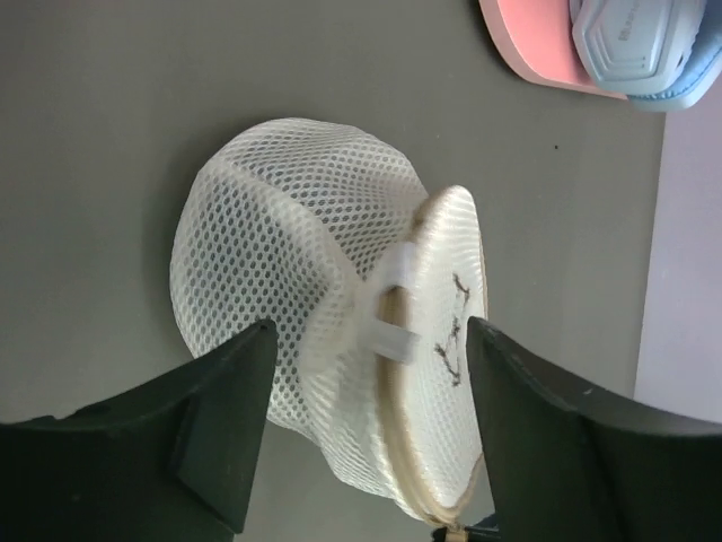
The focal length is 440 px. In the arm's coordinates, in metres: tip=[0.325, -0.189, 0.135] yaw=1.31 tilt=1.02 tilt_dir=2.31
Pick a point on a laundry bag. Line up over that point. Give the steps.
Laundry bag: pixel (311, 228)
Going straight down, the gripper lands at: (311, 315)
Offset right in the image ≈ 0.006 m
Offset up in the image ≈ 0.034 m
Image right, in the arm's axes = (cos(yaw), sin(yaw)) = (cos(1.31), sin(1.31)) = (0.258, 0.966)
Image up, in the arm's axes = (-sin(yaw), cos(yaw)) = (-0.966, 0.258)
Move = offset right × image right + offset up × image up = 0.006 × (0.258, 0.966) + 0.034 × (-0.966, 0.258) = (-0.031, 0.015) m
New position = tip + move = (0.325, -0.189) + (-0.031, 0.015) = (0.294, -0.174) m
Distance to move = √((-0.031)² + 0.015²) = 0.034 m
Lined up already (within 0.02 m)? 0.034 ≥ 0.02, so no
